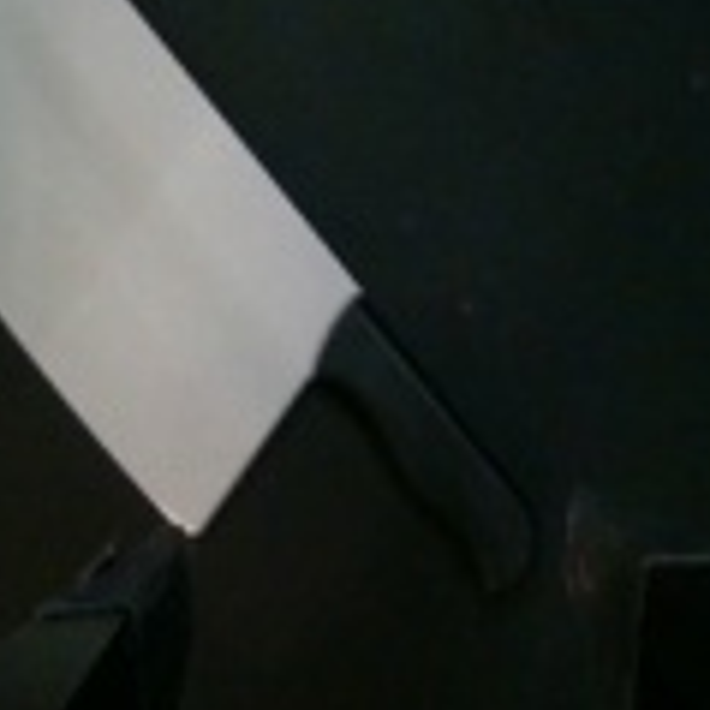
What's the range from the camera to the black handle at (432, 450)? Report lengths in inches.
about 8.0 inches

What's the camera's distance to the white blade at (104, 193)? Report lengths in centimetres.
about 19.8 centimetres

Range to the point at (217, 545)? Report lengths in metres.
about 0.203 metres

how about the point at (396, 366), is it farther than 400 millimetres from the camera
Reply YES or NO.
NO

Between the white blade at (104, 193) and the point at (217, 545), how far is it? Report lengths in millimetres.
about 61 millimetres

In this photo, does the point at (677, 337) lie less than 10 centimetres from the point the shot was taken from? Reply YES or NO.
NO

